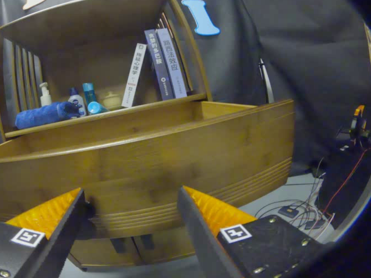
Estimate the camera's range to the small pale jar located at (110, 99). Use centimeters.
About 58.4 centimeters from the camera.

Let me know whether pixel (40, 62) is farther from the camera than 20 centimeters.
Yes

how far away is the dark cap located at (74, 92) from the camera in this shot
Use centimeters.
It's about 57.0 centimeters away.

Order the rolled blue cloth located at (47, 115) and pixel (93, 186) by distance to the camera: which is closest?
Pixel (93, 186) is in front.

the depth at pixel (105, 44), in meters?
That's 0.629 meters.

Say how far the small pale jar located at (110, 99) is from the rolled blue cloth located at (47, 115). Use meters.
The distance is about 0.257 meters.

